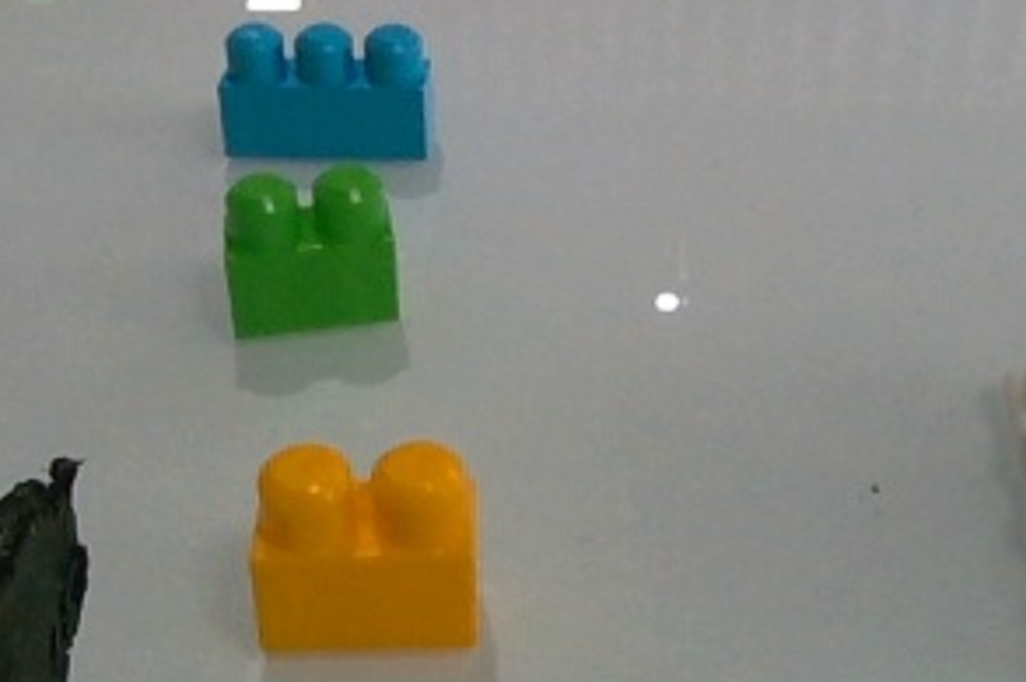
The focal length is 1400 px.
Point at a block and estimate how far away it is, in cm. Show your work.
Location: (362, 564)
Opposite edges: (252, 550), (473, 544)
Apparent size = √((473 − 252)² + (550 − 544)²) = 221 px
Real size ≈ 6.1 cm
Distance from the camera = focal length × real size ÷ apparent size = 1400 × 6.1 ÷ 221 = 38.6 cm
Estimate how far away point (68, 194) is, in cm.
63.6
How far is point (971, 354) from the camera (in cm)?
52.2
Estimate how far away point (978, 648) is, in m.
0.403
